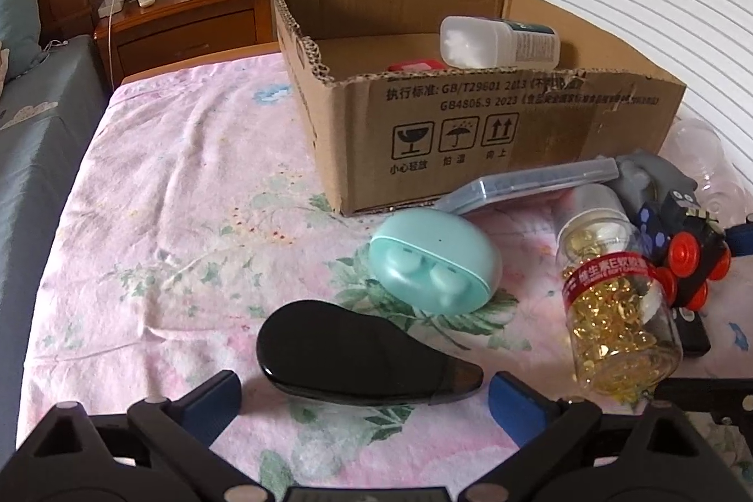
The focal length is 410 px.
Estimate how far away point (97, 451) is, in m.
0.06
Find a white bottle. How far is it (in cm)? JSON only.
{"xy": [498, 42], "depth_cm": 25.3}
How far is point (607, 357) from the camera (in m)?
0.14
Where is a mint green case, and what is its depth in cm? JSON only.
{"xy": [435, 261], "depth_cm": 16.8}
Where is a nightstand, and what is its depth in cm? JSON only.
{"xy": [190, 25], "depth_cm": 82.8}
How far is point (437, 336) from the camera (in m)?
0.17
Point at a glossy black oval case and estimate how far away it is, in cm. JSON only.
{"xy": [366, 355], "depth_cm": 15.1}
